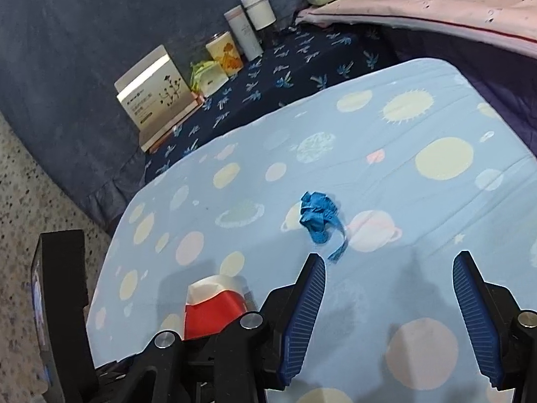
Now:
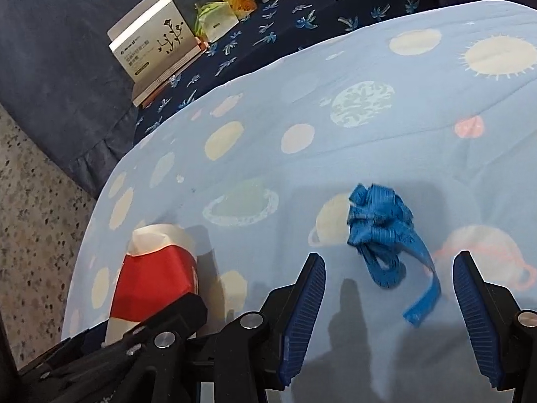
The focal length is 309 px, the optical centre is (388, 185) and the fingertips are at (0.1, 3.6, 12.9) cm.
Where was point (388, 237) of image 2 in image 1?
[321, 217]
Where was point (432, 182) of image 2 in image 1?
[349, 189]
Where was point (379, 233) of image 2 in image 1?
[316, 215]
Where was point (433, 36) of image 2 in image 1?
[366, 95]
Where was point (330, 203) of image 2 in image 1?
[294, 207]
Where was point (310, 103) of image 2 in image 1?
[283, 149]
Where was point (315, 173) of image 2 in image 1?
[286, 191]
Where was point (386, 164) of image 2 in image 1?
[326, 182]
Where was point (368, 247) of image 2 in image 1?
[310, 223]
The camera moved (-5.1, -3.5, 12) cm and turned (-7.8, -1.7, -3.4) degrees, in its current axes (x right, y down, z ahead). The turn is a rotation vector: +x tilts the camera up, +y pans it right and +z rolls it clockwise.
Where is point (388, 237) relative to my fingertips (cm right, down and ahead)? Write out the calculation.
Match in image 1: (321, 217)
Lens distortion: small
Without the rotation = (321, 217) rotated by (7.8, 1.7, 3.4) degrees = (330, 171)
Disparity in y = 171 − 237 = -66 px
Pixels from centre = 171 − 185 = -14 px
Depth = (focal length × move down − pixels from centre × move ahead) ÷ disparity = (309 × (-3.5) − (-14) × 12) ÷ (-66) = (-1081.5 − (-168)) ÷ (-66) = -913.5 ÷ (-66) = 13.8 cm
Right of the camera = (x − centre x) × depth ÷ focal length = (388 − 388) × 13.8 ÷ 309 = 0.0 cm
Down from the camera = (y − centre y) × depth ÷ focal length = (237 − 185) × 13.8 ÷ 309 = 2.3 cm
From the fingertips = (right, down, depth) − fingertips = (0.0, 2.3, 13.8) − (0.1, 3.6, 12.9) = (-0.1, -1.3, 0.9) cm
Between the fingers? maybe
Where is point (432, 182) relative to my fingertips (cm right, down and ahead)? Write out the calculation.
Match in image 1: (349, 189)
Lens distortion: small
Without the rotation = (349, 189) rotated by (7.8, 1.7, 3.4) degrees = (359, 145)
Disparity in x = 359 − 432 = -73 px
Pixels from centre = 359 − 388 = -29 px
Depth = (focal length × move right − pixels from centre × move ahead) ÷ disparity = (309 × (-5.1) − (-29) × 12) ÷ (-73) = (-1575.9 − (-348)) ÷ (-73) = -1227.9 ÷ (-73) = 16.8 cm
Right of the camera = (x − centre x) × depth ÷ focal length = (432 − 388) × 16.8 ÷ 309 = 2.4 cm
Down from the camera = (y − centre y) × depth ÷ focal length = (182 − 185) × 16.8 ÷ 309 = -0.2 cm
From the fingertips = (right, down, depth) − fingertips = (2.4, -0.2, 16.8) − (0.1, 3.6, 12.9) = (2.3, -3.8, 3.9) cm
Between the fingers? no
